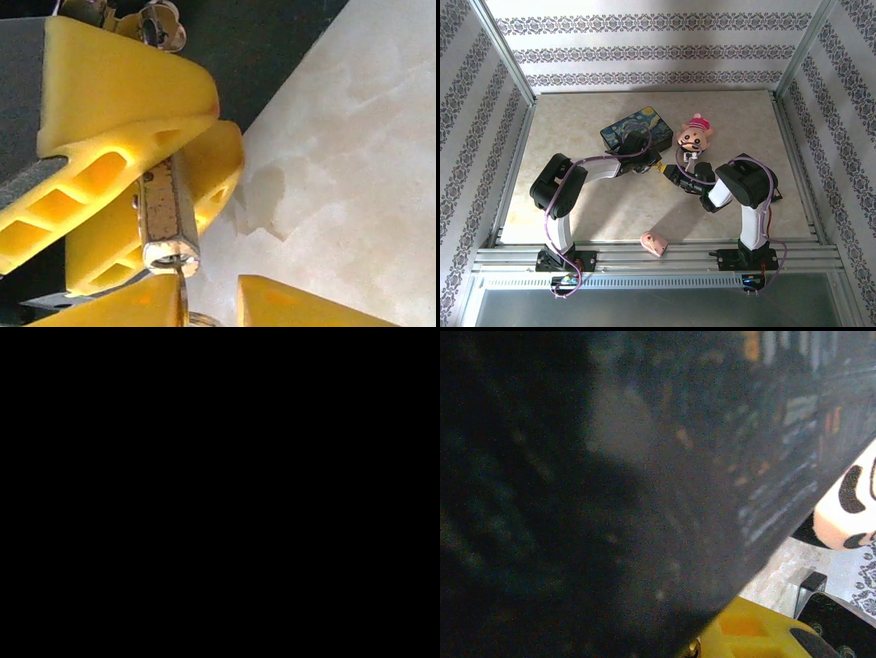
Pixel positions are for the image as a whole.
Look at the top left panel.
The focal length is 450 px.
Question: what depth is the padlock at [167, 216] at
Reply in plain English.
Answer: It's about 9.7cm away.

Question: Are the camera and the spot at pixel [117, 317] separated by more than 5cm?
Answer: yep

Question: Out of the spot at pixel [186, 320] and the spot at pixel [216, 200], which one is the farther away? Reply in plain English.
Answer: The spot at pixel [216, 200] is farther.

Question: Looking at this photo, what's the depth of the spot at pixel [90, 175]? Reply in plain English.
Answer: Depth: 9.6cm.

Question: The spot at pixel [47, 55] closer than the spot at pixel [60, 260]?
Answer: yep

